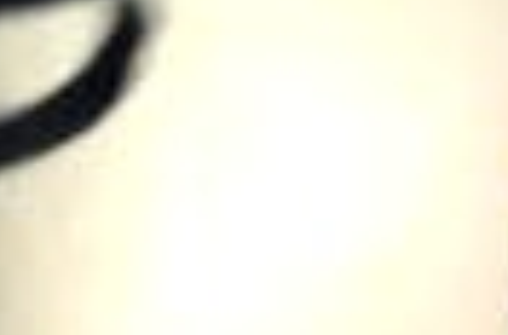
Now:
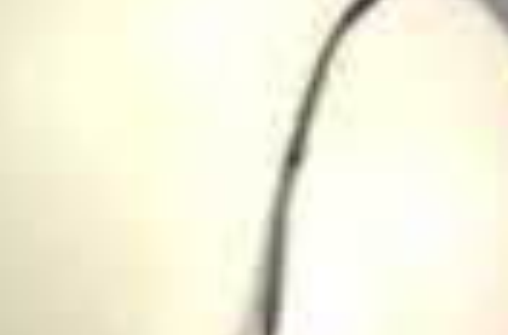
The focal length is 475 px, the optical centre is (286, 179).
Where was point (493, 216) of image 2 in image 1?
out of view
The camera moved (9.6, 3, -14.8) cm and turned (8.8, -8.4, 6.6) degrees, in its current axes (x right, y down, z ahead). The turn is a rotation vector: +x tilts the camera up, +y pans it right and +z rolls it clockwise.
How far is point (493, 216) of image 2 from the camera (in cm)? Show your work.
In image 1: out of view, so can't triangulate
Estimated depth ≈ 31.8 cm
